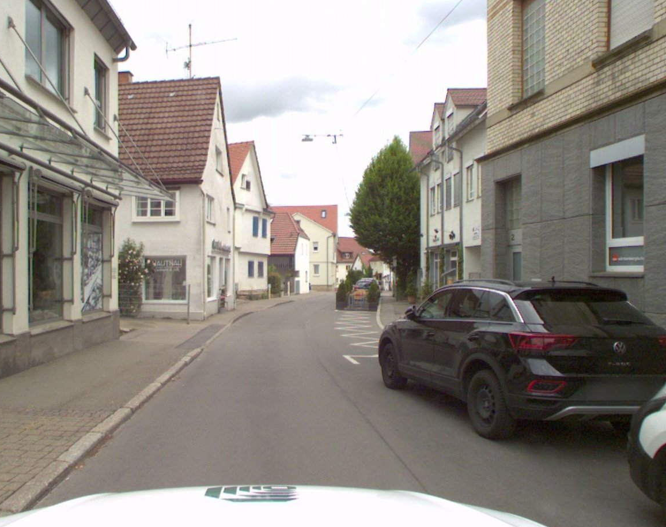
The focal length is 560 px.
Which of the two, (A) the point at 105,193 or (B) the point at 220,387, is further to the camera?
(A) the point at 105,193

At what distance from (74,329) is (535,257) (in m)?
8.77

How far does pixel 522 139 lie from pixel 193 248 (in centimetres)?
1197

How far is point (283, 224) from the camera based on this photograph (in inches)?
2235

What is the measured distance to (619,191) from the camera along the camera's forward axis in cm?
971

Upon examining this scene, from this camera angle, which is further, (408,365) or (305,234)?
(305,234)

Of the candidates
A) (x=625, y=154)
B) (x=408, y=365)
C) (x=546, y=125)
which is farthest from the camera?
(x=546, y=125)

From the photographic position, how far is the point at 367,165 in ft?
122

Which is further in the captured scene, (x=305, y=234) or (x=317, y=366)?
(x=305, y=234)

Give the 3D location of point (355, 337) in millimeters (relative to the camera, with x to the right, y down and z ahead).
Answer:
(495, 1965, 15359)

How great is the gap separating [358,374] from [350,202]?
3012 cm

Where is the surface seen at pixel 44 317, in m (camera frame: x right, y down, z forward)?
(-5.33, 0.99, 9.54)

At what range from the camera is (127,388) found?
724cm

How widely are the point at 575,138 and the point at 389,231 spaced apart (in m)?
24.9

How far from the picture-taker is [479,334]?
6035 mm

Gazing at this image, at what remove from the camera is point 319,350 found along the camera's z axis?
40.2 feet

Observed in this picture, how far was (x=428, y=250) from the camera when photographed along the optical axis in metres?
32.3

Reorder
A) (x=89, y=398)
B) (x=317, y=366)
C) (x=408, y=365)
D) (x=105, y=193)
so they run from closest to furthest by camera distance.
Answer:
(x=89, y=398), (x=408, y=365), (x=317, y=366), (x=105, y=193)

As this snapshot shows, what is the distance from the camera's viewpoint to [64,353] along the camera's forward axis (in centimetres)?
958

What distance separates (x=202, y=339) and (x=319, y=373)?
19.3 ft

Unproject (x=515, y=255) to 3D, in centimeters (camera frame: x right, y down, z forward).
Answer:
(368, -16, 1246)

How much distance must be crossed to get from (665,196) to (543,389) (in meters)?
4.30

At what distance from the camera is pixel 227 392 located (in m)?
7.60
